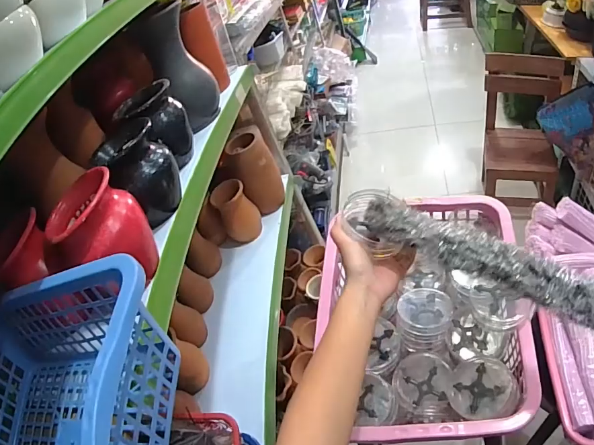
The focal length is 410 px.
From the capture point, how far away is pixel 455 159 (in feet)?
6.799

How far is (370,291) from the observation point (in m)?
0.464

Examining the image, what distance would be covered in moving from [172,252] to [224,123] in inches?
13.64

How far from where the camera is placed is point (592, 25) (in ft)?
4.007

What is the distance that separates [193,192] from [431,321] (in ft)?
1.494

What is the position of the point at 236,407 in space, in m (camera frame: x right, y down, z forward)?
(-0.153, 0.388, 0.830)

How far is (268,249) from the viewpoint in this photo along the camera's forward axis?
3.665 feet

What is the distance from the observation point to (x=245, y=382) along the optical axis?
866 millimetres

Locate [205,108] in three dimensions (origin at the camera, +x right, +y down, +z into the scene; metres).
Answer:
(-0.204, -0.236, 0.835)

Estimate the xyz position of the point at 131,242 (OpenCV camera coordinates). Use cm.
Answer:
(-22.8, 1.9, 52.8)

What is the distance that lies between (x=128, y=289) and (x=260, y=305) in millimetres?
658

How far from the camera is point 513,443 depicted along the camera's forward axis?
1.029 meters

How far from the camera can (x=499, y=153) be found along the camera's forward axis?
1.557 metres

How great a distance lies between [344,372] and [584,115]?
1.350 meters

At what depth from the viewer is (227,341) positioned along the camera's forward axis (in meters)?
0.968

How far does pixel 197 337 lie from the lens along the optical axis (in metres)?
0.962
